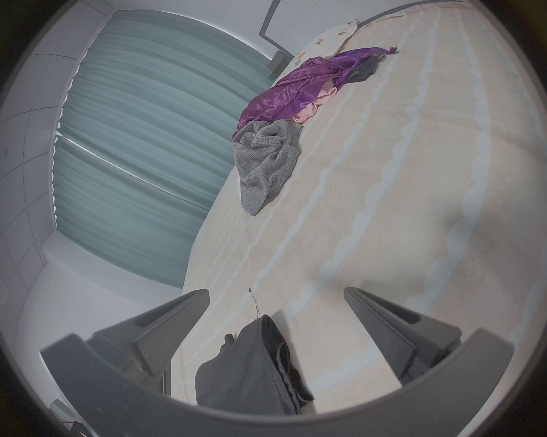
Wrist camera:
measured depth of the spot at 323,258: 14.2 centimeters
range to the spot at 264,269: 21.7 centimeters
the spot at 225,138 observed depth: 128.7 centimeters
nearest pick (the spot at 288,123, the spot at 279,235): The spot at 279,235
